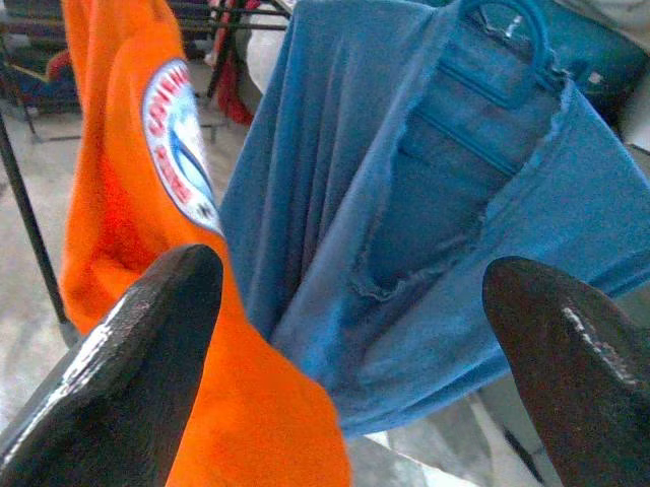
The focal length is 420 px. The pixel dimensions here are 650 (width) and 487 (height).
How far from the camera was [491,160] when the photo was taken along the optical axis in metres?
0.296

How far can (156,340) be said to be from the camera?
0.066m

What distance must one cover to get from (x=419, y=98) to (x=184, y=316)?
27.0cm

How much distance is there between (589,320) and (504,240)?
257 millimetres

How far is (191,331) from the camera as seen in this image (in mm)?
81

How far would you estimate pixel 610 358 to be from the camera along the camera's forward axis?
0.061 meters

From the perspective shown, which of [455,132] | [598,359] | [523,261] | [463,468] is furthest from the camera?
[463,468]

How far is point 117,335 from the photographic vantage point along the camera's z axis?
0.063 m

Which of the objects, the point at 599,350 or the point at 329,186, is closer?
the point at 599,350

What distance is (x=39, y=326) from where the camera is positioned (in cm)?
77.6

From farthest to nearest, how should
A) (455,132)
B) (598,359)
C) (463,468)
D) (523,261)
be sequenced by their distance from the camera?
(463,468), (455,132), (523,261), (598,359)

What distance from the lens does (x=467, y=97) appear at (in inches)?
11.46

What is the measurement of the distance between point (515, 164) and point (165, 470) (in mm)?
289

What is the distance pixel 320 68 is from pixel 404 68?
84 millimetres

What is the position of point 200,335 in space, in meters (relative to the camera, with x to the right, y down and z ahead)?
(-0.027, 0.020, 0.087)

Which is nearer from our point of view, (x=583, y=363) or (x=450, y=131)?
(x=583, y=363)

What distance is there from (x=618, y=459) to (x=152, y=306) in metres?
0.076

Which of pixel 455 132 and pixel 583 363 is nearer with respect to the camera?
pixel 583 363

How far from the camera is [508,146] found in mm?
288

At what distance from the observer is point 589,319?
0.068 meters

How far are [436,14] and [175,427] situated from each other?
0.980ft

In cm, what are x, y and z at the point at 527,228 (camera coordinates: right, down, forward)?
(14.7, -1.0, 29.6)

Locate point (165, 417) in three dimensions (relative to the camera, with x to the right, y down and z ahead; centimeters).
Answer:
(-2.8, 3.1, 7.0)
